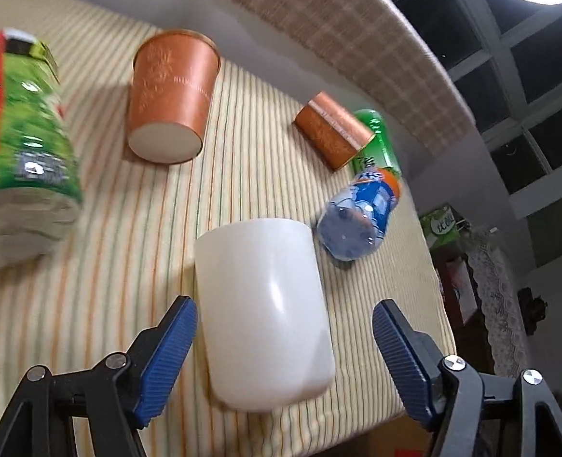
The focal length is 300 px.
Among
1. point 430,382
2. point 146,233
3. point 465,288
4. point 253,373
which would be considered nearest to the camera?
point 430,382

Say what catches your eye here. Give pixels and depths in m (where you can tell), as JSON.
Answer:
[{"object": "green bottle", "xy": [377, 143]}, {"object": "white cup", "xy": [264, 311], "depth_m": 0.136}, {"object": "striped tablecloth", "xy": [98, 258], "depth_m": 0.148}, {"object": "orange paper cup", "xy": [172, 96], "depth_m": 0.164}, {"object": "smaller orange cup", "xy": [332, 130], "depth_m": 0.331}, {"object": "blue-labelled bottle", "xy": [361, 217], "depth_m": 0.255}]

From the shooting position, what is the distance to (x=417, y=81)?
0.411 meters

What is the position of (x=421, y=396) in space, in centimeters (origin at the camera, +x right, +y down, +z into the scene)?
(4.0, 4.8, 6.8)

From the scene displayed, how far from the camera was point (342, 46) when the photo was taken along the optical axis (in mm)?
355

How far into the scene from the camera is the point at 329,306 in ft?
0.871

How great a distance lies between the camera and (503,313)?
2.918 ft

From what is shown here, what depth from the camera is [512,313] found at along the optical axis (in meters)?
0.860

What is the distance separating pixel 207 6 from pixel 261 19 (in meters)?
0.072

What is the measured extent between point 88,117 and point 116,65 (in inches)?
2.87

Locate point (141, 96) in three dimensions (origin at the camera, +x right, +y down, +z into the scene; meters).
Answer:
(-0.090, -0.085, 0.164)

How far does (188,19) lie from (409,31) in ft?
1.002

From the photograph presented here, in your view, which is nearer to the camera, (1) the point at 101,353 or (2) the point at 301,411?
(1) the point at 101,353

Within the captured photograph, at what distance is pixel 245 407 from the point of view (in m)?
0.128

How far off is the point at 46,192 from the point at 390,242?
40.7 centimetres

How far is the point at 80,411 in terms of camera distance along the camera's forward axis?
0.056 meters

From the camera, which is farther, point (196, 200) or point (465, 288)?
point (465, 288)

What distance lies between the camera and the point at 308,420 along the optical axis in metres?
0.195
